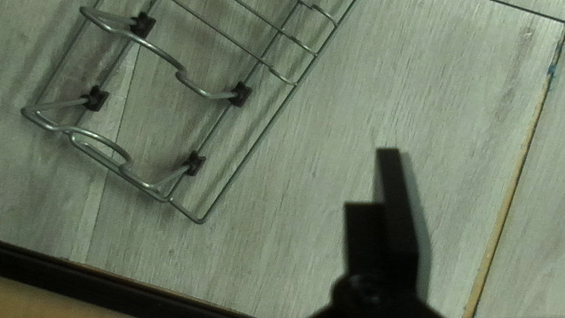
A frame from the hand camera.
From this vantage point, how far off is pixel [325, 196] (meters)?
0.508 meters
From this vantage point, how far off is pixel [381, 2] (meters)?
0.486 meters
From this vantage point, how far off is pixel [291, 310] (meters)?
0.521 meters
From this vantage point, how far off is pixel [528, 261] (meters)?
0.496 meters
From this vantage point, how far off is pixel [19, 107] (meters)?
0.527 meters
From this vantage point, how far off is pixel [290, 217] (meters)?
0.513 meters
